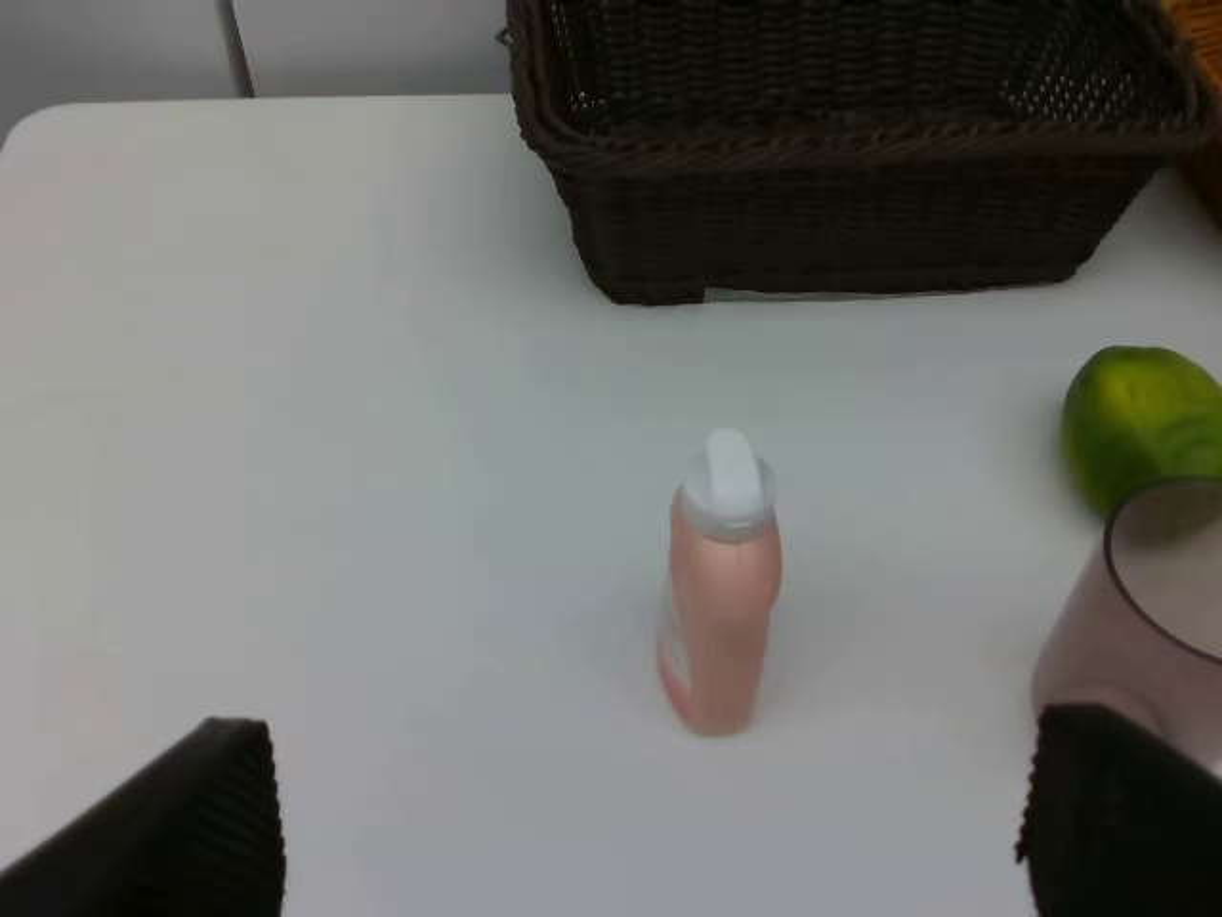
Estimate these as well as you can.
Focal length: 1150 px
Question: Is the pink bottle narrower than a width of 5 centimeters? Write 1 for yes and 0 for no.
Answer: 1

Question: The pink bottle is the target. Which way does the green fruit seen at (1142, 409) have to move in the image to reach it, right or left?
Answer: left

Question: Which way should someone move the mauve cup so it appears centred left-to-right in the photo, with the camera unchanged?
Answer: left

Question: Locate the dark basket seen at (732, 144) first; is the green fruit seen at (1142, 409) on its left or right side in the image?
Answer: right

Question: Measured from the dark basket seen at (732, 144), is the mauve cup up or down in the camera frame?
Answer: down

